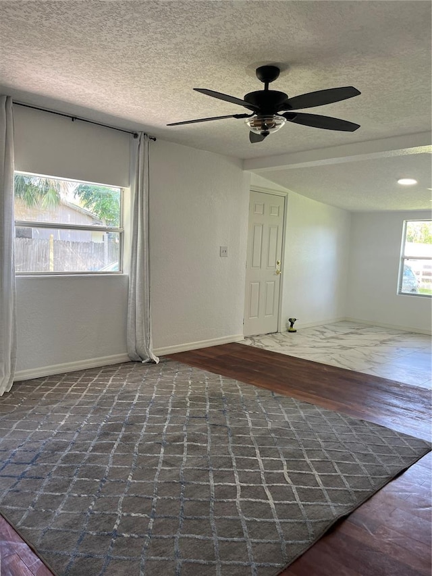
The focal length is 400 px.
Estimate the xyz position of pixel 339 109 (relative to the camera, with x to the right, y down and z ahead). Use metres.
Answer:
(1.00, -1.44, 3.27)

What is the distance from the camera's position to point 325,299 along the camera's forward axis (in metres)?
7.49

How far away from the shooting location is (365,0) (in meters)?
1.87

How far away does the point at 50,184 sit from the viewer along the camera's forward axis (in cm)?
380

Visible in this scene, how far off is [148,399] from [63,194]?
6.91 ft

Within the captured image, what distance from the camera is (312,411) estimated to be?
128 inches

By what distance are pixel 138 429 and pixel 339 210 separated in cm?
605

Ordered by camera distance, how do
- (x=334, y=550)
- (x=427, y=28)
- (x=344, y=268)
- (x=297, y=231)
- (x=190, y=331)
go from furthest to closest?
1. (x=344, y=268)
2. (x=297, y=231)
3. (x=190, y=331)
4. (x=427, y=28)
5. (x=334, y=550)

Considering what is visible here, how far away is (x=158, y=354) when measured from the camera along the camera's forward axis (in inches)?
185

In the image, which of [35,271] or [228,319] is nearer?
[35,271]

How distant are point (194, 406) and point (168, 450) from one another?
0.73m

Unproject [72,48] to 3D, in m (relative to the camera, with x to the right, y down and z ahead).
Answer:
(-0.87, -1.45, 2.45)

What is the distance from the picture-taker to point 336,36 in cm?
219

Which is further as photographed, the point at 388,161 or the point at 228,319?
the point at 228,319

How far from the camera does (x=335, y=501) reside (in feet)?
6.79

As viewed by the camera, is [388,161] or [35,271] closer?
[35,271]

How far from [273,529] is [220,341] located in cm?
363

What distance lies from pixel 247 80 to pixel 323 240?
475cm

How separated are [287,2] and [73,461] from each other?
2.66 metres

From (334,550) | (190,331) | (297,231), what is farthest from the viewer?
(297,231)

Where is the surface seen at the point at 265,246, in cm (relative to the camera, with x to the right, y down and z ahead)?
(75, -62, 613)

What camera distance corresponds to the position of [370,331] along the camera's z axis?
7008 millimetres

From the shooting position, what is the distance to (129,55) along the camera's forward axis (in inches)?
98.4
